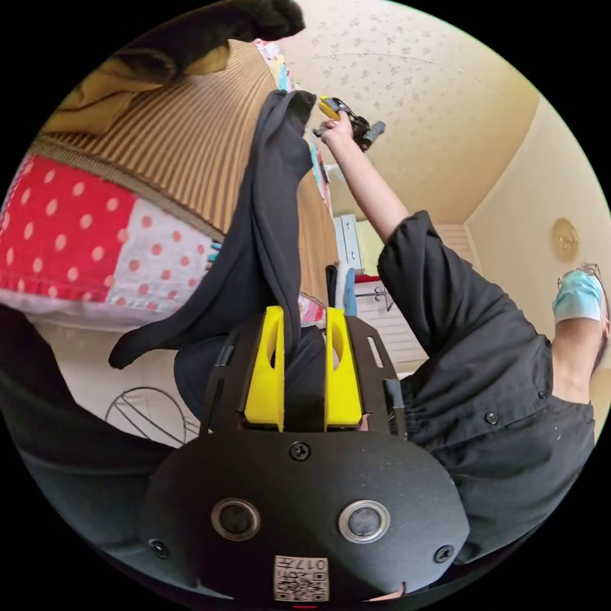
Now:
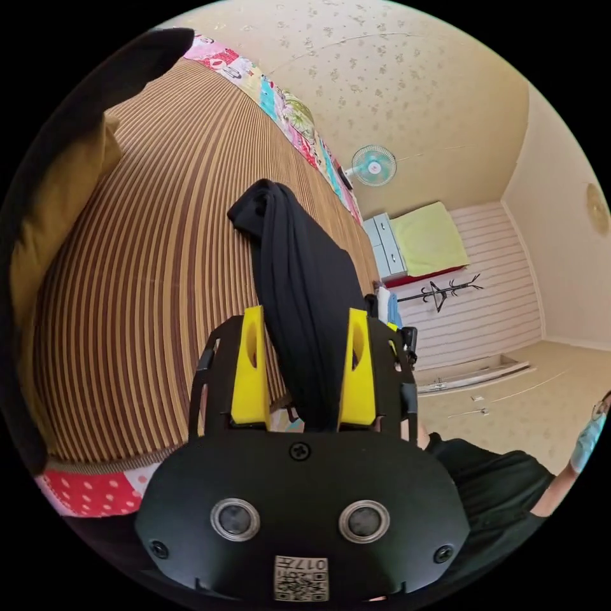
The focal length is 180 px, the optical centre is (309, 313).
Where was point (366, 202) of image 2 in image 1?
[338, 200]
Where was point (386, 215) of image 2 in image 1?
[353, 216]
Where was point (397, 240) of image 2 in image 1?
[359, 240]
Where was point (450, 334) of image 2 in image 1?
[396, 333]
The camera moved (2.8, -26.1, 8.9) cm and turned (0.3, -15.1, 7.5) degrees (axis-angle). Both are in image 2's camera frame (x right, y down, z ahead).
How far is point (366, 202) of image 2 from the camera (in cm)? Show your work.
Match in image 1: (338, 200)
Lens distortion: too large to triangulate
Depth by eye ≈ 247.1 cm
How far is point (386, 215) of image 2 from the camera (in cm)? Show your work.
Match in image 1: (353, 216)
Lens distortion: too large to triangulate
Depth by eye ≈ 270.6 cm
